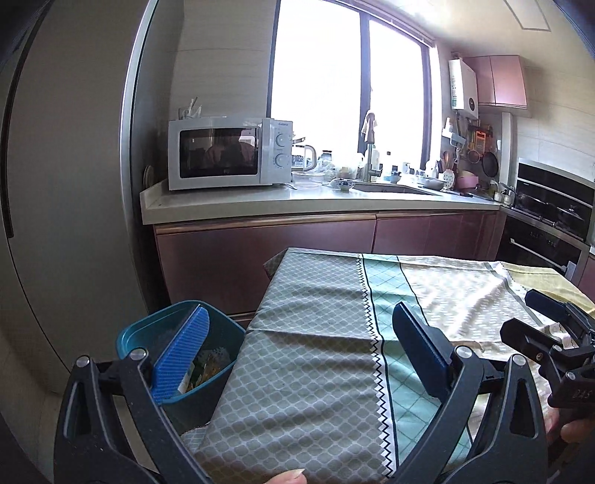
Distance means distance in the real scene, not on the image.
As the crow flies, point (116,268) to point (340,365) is 531mm.
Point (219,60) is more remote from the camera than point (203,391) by 600mm.
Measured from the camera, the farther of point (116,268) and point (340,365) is point (116,268).
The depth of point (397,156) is 1429mm.
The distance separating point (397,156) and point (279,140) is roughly 1038mm.
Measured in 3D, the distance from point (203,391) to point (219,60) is 1265mm.
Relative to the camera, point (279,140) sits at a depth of 759mm.
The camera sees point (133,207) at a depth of 457mm.
